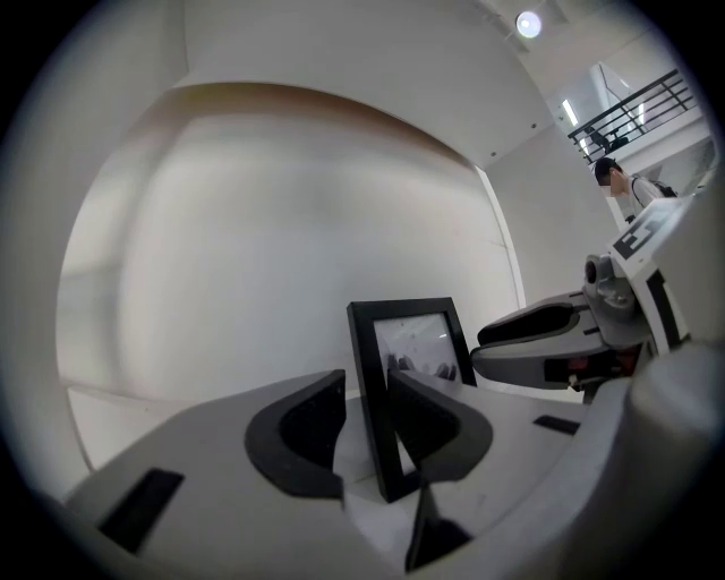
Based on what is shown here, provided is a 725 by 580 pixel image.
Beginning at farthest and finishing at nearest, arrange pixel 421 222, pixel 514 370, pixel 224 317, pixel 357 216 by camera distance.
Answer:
pixel 421 222
pixel 357 216
pixel 224 317
pixel 514 370

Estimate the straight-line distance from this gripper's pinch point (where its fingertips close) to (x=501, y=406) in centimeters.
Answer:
7.7

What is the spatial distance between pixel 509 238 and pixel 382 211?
349 mm

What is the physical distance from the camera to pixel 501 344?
111 mm

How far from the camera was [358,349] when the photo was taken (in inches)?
4.79

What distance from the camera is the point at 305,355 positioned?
15.9 cm

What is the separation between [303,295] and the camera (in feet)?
0.561

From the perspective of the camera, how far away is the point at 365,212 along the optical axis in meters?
0.221

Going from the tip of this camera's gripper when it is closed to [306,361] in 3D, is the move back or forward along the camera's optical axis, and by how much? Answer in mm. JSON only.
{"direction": "forward", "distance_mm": 48}

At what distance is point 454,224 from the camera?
0.943 ft

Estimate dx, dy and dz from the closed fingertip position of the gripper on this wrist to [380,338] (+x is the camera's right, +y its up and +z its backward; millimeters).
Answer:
(3, 16, -15)

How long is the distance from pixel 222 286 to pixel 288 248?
0.079 m

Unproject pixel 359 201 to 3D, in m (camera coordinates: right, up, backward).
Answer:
(-0.007, 0.122, -0.222)

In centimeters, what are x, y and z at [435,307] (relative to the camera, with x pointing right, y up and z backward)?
(6.9, -1.9, -16.0)

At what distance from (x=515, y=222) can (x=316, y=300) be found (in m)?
0.470

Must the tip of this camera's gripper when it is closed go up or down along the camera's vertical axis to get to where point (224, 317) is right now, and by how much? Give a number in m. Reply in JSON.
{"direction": "up", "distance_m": 0.025}

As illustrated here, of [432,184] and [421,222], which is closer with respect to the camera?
[421,222]

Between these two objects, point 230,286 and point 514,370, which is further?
point 230,286

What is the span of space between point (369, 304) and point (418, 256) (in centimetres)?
14.1

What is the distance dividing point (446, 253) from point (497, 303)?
15.9cm

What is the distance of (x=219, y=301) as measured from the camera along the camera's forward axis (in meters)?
0.139

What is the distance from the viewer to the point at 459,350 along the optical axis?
0.148 metres

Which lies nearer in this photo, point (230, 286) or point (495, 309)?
point (230, 286)

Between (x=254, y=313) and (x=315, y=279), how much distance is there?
0.072 m

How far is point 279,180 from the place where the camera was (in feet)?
0.614

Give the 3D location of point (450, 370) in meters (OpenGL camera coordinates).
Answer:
(0.078, -0.076, -0.138)

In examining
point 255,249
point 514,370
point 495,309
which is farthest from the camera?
point 495,309
